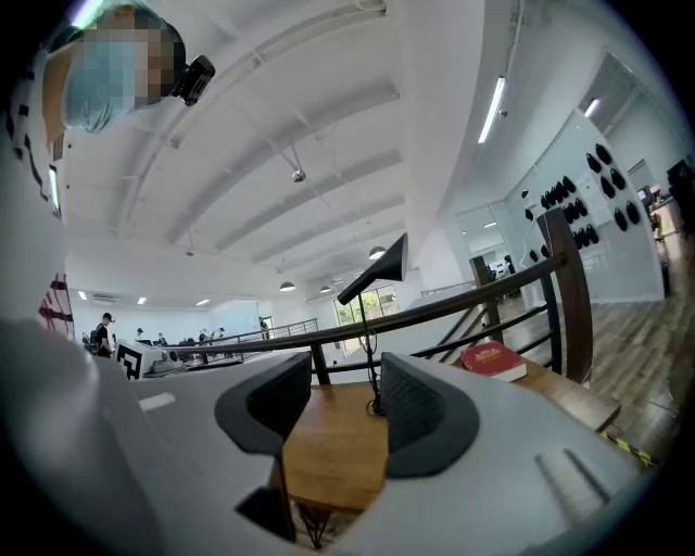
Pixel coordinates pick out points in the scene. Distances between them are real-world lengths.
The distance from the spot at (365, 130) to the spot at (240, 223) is three hundred eighty-four centimetres.
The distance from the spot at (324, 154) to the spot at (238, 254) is four hundred fifty-five centimetres.
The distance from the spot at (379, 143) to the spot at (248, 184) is two hundred eighty-five centimetres.
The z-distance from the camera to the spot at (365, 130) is two hundred forty-five centimetres.
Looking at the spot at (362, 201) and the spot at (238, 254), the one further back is the spot at (238, 254).
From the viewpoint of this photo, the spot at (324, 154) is two hundred eighty-two centimetres away.
